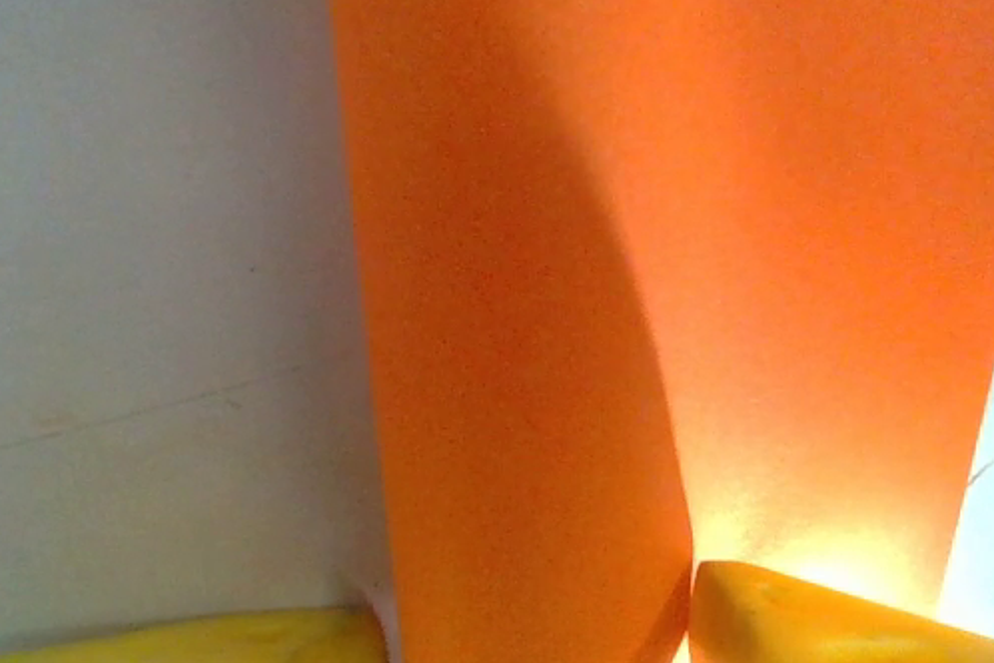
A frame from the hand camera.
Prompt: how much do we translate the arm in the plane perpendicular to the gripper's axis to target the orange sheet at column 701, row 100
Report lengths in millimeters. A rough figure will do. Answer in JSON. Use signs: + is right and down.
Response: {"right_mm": 19, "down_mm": -58}

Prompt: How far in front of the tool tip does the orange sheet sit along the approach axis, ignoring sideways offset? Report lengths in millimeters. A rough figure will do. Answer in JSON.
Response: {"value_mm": 6}

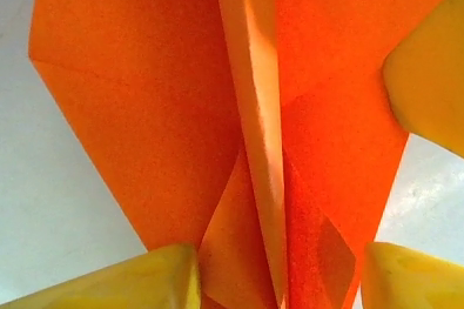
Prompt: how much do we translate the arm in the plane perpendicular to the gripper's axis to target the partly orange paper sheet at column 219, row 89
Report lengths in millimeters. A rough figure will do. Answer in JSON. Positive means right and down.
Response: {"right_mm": -15, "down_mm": -25}

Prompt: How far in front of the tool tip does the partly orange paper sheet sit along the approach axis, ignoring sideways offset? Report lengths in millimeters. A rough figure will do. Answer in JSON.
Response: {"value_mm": 32}

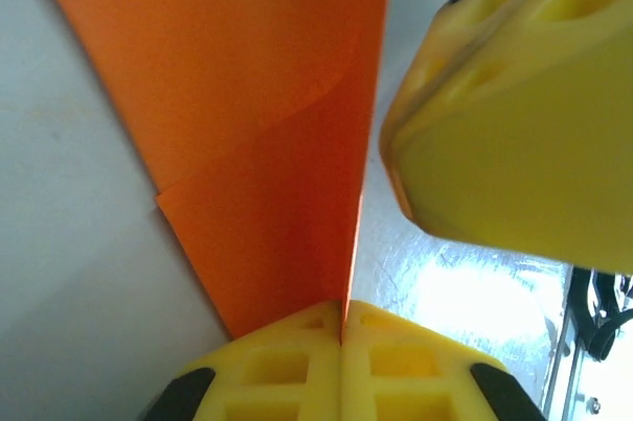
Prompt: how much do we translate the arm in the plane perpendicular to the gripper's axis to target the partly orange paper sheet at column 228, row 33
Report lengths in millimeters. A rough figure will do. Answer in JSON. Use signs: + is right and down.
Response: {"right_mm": -23, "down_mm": -61}

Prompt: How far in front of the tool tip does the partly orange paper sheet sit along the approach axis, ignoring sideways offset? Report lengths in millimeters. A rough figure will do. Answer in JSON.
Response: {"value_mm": 17}

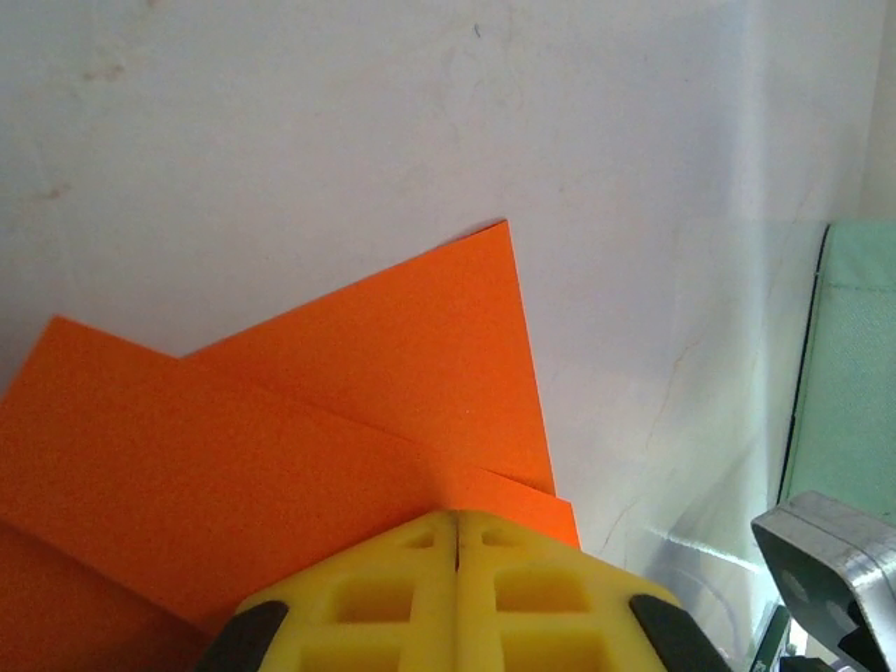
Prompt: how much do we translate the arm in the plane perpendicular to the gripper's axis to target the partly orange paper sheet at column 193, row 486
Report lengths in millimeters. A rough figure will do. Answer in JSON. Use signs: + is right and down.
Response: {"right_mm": -29, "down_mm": -31}

